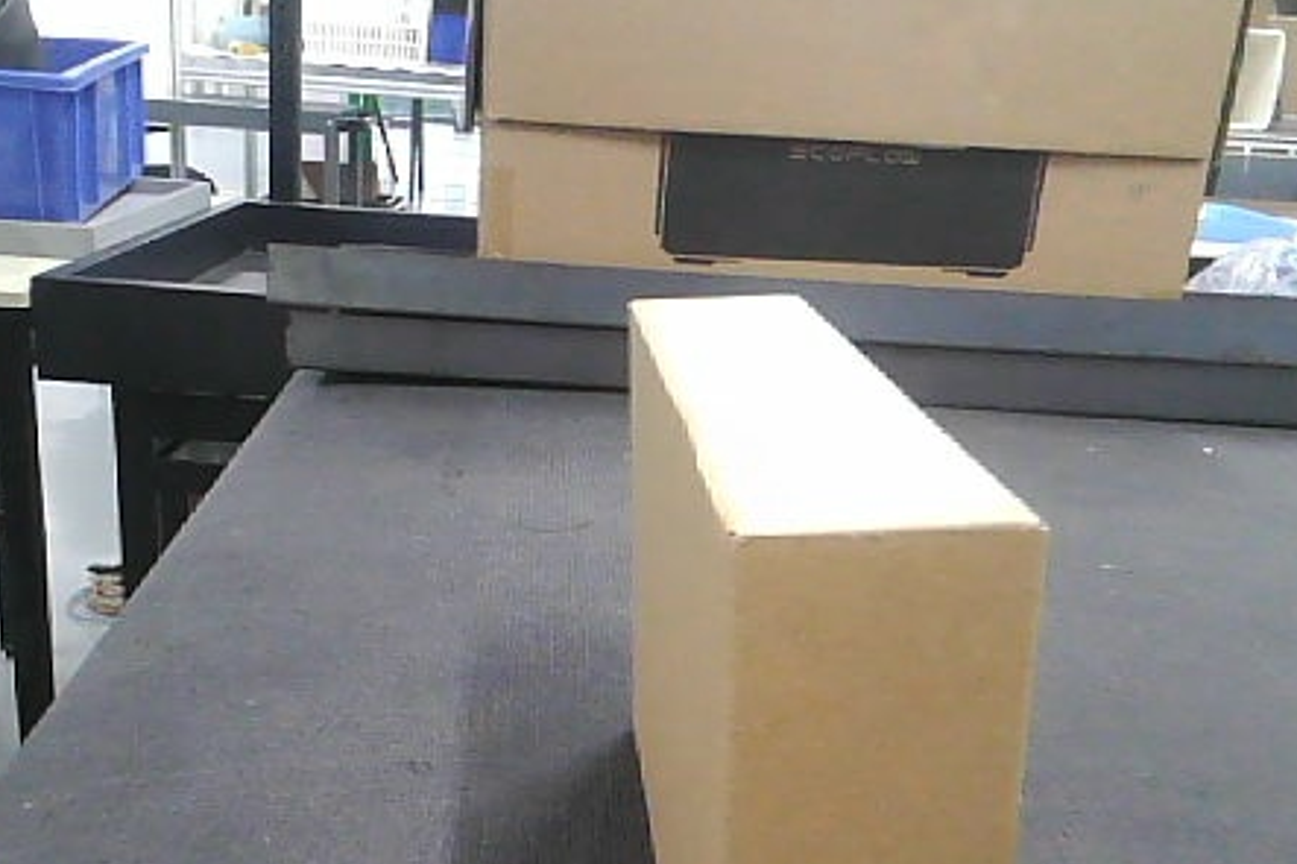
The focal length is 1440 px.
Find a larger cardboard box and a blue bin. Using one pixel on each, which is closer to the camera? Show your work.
Larger cardboard box: pixel (894, 103), depth ≈ 90.9 cm
Blue bin: pixel (27, 144), depth ≈ 152.7 cm
Comparison: 90.9 < 152.7
Closer to the camera: larger cardboard box
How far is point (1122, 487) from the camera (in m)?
0.808
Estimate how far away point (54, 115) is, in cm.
152.0
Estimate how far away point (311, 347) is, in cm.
94.1
